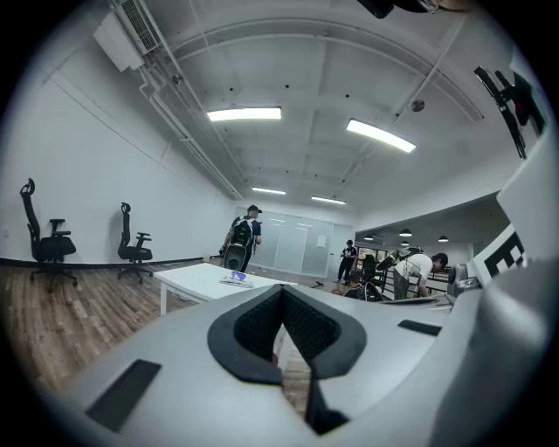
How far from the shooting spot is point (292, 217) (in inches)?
212.12

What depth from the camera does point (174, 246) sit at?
9.037 feet

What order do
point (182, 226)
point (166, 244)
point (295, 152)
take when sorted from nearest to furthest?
point (166, 244)
point (182, 226)
point (295, 152)

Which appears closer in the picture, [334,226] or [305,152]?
[305,152]

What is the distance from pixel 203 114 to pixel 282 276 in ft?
15.96

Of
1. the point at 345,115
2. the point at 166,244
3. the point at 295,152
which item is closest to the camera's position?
the point at 345,115

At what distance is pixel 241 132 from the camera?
3079 mm

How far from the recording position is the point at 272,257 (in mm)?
5110

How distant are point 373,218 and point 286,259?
3.60 m

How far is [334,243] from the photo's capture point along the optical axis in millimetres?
5076

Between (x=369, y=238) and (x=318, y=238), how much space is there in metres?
3.31

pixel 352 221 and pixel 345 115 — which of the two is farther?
pixel 352 221

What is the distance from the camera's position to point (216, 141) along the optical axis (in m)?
2.95

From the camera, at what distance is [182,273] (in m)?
0.71

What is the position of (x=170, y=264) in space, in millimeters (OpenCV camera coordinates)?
(-2593, 1003, 2560)

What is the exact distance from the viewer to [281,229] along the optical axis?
17.454 feet

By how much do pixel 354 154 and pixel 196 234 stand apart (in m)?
5.06

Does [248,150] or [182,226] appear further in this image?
[248,150]

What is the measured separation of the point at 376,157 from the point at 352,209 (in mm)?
2704

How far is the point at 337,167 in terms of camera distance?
3.77m

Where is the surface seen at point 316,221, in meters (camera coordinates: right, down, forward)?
(1.540, -0.077, 5.299)

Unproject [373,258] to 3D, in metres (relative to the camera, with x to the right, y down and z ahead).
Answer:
(2.735, 1.039, 3.289)

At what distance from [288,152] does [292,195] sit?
217.9cm
